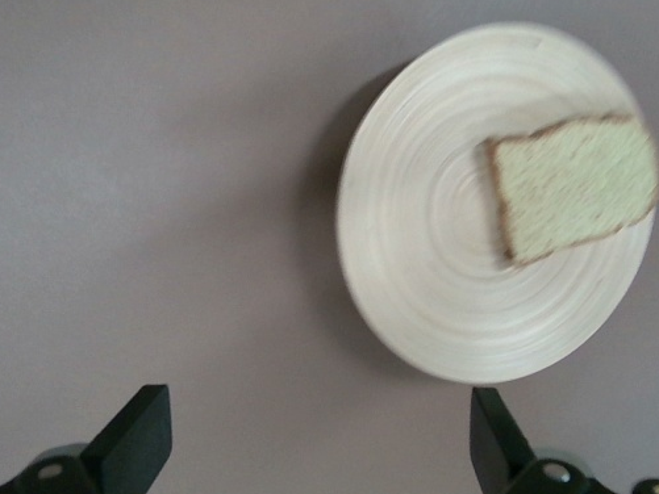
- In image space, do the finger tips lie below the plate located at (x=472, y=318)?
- Yes.
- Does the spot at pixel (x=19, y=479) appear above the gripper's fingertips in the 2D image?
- No.
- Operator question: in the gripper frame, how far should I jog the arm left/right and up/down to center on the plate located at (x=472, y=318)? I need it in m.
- It's 0.118 m right and 0.048 m down in the gripper's frame.
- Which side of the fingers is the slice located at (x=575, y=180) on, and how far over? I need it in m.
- Just about 0.205 m right.
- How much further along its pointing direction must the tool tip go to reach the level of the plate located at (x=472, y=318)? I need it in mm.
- Something like 293 mm.
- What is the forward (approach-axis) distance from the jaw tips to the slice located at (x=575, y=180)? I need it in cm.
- Approximately 28.9 cm.
